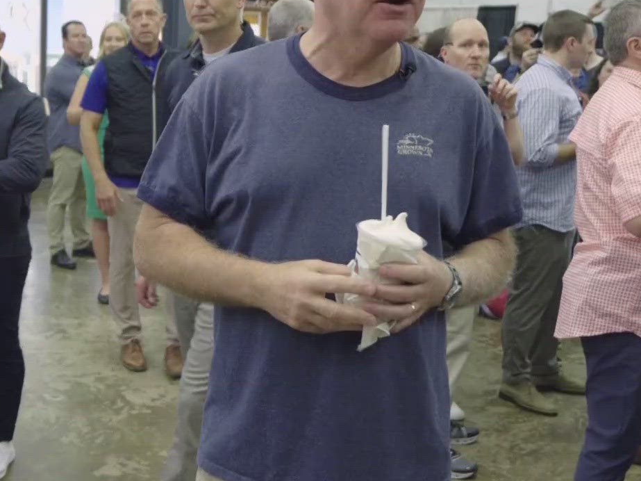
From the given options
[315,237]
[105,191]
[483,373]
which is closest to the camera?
[315,237]

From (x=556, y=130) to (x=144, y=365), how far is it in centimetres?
239

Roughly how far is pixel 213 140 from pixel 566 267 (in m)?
3.24

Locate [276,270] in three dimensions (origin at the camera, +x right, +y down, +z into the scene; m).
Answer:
(-0.07, 0.05, 1.54)

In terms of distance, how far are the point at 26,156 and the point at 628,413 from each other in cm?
215

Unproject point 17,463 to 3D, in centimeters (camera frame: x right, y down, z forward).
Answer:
(-124, 92, 376)

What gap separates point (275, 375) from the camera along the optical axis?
163 centimetres

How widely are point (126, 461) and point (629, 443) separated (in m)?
1.96

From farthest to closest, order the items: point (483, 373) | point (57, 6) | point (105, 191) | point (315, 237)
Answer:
point (57, 6) → point (483, 373) → point (105, 191) → point (315, 237)

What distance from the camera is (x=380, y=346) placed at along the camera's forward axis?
64.2 inches

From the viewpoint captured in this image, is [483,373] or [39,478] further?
[483,373]

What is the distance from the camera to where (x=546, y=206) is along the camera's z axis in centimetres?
456

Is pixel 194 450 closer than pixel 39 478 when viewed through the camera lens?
Yes

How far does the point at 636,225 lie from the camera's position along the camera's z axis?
299 cm

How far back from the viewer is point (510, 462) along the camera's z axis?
4.17 meters

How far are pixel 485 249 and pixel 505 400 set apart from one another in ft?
10.6

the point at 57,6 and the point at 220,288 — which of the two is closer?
the point at 220,288

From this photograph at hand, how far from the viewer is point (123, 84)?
14.8ft

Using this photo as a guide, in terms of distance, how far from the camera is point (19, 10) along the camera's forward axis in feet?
34.8

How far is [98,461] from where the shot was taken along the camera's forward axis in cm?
383

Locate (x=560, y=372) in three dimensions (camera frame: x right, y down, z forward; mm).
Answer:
(1265, 697, 5196)

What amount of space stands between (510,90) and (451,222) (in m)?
2.14

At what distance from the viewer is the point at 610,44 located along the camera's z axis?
3331 mm
